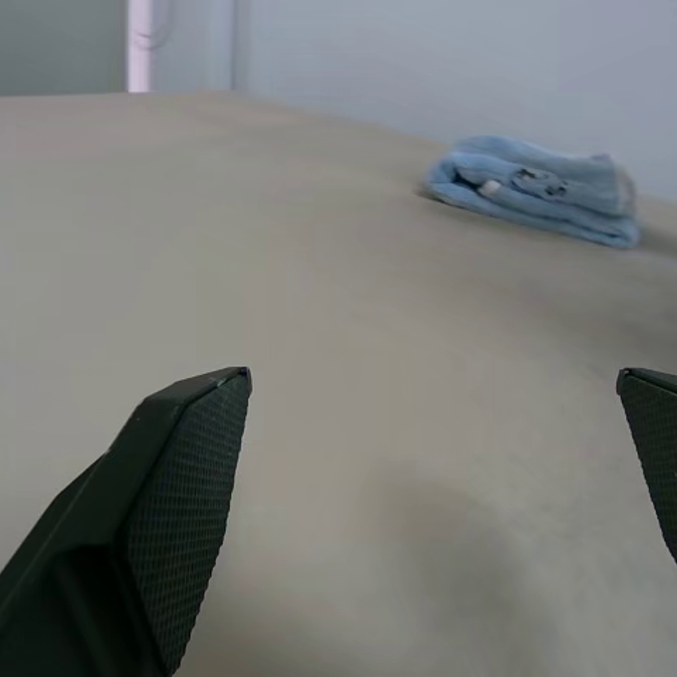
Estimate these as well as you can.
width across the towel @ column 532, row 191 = 2.6 in
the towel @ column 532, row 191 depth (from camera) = 18.4 in
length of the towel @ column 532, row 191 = 6.6 in
